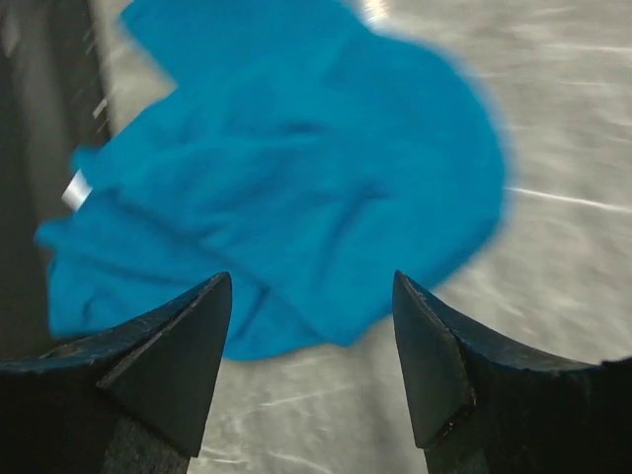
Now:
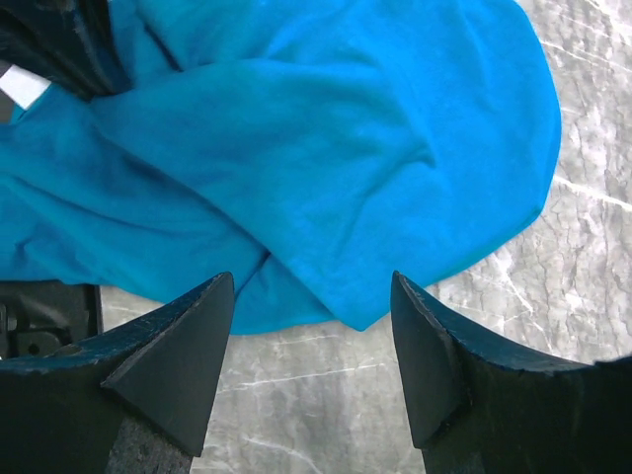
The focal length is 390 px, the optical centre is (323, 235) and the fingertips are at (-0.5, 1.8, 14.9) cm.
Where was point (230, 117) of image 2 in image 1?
[218, 179]
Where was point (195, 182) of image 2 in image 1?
[199, 234]
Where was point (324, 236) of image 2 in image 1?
[307, 267]
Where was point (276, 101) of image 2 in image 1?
[253, 164]
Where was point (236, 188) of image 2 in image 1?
[232, 235]
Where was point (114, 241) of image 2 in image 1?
[150, 293]
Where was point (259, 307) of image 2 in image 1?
[264, 335]
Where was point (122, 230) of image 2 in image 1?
[156, 284]
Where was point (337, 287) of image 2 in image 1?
[324, 310]
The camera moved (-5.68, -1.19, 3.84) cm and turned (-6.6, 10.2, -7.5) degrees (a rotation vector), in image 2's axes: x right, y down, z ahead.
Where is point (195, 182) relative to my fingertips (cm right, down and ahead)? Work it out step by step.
Same point in image 1: (199, 234)
Lens distortion: small
Without the rotation = (199, 234) rotated by (6.6, -10.2, 7.5) degrees = (120, 165)
Disparity in x = 120 - 195 = -75 px
Pixels from centre = 120 - 323 = -203 px
Depth = (focal length × move right - pixels from centre × move ahead) / disparity = (390 × (-5.68) - (-203) × 3.84) / (-75) = (-2215.2 - (-779.52)) / (-75) = -1435.68 / (-75) = 19.1 cm
Right of the camera = (x - centre x) × depth / focal length = (195 - 323) × 19.1 / 390 = -6.3 cm
Down from the camera = (y - centre y) × depth / focal length = (182 - 235) × 19.1 / 390 = -2.6 cm
From the fingertips = (right, down, depth) - fingertips = (-6.3, -2.6, 19.1) - (-0.5, 1.8, 14.9) = (-5.8, -4.4, 4.2) cm
Would the fingertips close on that exact spot? no
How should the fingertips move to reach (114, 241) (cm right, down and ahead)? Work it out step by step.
Same point in image 1: (150, 293)
Lens distortion: small
Without the rotation = (150, 293) rotated by (6.6, -10.2, 7.5) degrees = (57, 221)
Disparity in x = 57 - 114 = -57 px
Pixels from centre = 57 - 323 = -266 px
Depth = (focal length × move right - pixels from centre × move ahead) / disparity = (390 × (-5.68) - (-266) × 3.84) / (-57) = (-2215.2 - (-1021.44)) / (-57) = -1193.76 / (-57) = 20.9 cm
Right of the camera ≈ -11.4 cm
Down from the camera ≈ 0.3 cm
From the fingertips = (right, down, depth) - fingertips = (-11.4, 0.3, 20.9) - (-0.5, 1.8, 14.9) = (-10.9, -1.5, 6.0) cm
Would the fingertips close on that exact spot? no
